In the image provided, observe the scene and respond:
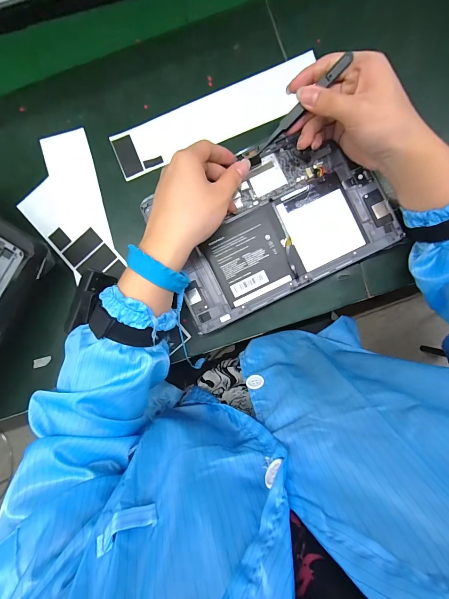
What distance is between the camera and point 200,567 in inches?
6.43

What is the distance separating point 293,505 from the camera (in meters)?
0.18

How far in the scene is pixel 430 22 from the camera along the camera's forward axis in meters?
0.35

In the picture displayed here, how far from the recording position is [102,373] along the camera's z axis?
25.9 centimetres

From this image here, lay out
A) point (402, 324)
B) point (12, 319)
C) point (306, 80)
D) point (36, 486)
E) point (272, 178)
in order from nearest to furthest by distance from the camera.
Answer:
point (36, 486), point (306, 80), point (12, 319), point (272, 178), point (402, 324)

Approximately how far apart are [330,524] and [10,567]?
215 mm

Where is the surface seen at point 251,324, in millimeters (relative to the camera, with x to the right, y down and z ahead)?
(33, 31, 365)

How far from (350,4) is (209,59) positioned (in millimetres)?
182

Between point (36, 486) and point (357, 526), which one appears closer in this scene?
point (357, 526)

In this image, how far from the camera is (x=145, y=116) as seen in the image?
0.37m

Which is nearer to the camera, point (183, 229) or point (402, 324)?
point (183, 229)

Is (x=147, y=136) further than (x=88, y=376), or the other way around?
(x=147, y=136)

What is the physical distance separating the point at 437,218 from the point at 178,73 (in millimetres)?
341

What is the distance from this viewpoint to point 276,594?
13.9 centimetres

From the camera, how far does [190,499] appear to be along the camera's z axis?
0.20 metres

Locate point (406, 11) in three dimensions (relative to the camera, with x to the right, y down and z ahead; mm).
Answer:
(220, -349, 353)

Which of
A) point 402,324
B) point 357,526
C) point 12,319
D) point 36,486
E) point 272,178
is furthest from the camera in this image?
point 402,324

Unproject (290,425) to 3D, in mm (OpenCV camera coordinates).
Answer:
(54, 103, 237)

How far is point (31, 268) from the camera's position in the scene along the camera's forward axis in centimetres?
33.5

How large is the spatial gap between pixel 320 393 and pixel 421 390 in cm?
8.3

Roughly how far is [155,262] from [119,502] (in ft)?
0.60

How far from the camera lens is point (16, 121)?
37.4 centimetres

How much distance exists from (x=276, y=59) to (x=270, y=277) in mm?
268
